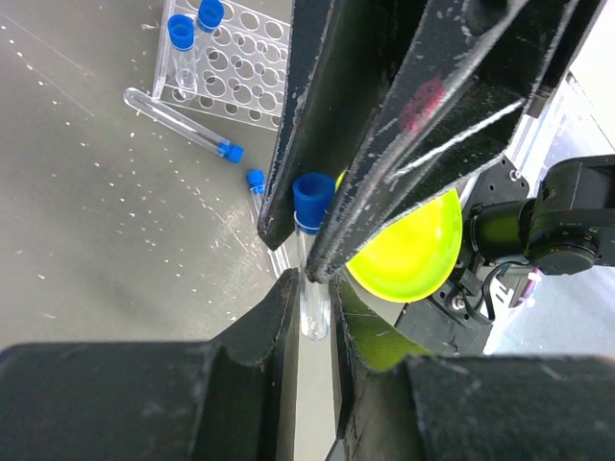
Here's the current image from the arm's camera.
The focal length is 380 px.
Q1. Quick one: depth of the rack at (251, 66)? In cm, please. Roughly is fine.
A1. Looks like 28 centimeters.

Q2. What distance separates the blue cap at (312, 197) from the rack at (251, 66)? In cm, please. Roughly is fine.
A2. Straight line: 21 centimeters.

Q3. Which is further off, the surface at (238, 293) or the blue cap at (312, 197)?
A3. It would be the surface at (238, 293).

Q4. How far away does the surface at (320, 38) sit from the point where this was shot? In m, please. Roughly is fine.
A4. Somewhere near 0.09 meters.

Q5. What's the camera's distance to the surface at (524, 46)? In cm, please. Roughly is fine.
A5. That's 9 centimeters.

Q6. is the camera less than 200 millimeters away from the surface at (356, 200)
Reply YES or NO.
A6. YES

